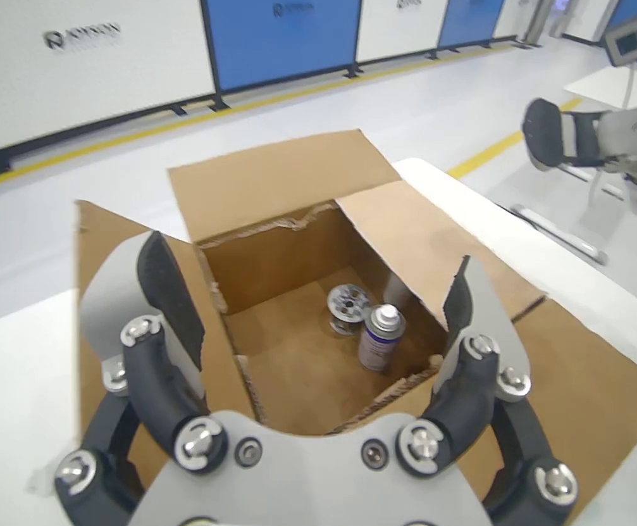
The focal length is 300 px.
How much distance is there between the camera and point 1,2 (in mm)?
1199

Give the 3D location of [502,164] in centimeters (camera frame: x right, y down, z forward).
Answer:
(118.4, -63.4, 190.4)

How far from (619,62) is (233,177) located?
16.17 inches

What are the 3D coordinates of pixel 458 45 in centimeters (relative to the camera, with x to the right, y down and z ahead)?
(172.6, -266.8, 346.5)

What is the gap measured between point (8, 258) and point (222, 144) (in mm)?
1281

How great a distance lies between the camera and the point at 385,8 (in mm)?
2561

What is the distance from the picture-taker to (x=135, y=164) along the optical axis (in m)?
1.734

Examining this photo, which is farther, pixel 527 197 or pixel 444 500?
pixel 527 197

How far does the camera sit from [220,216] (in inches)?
13.90

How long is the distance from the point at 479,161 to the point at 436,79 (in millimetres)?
1563

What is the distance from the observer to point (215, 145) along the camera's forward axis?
1.916 m

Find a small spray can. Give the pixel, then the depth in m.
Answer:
(380, 337), 0.340 m

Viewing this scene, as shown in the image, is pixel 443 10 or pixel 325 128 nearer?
pixel 325 128

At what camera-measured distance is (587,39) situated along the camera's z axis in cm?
413.3

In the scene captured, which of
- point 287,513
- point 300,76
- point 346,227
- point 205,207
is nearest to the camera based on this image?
point 287,513

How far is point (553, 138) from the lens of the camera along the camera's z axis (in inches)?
9.35

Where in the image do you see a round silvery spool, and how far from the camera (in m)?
(346, 306), 0.409 m

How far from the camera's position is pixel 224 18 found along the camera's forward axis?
1886 millimetres

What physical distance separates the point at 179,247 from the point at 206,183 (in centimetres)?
9.7
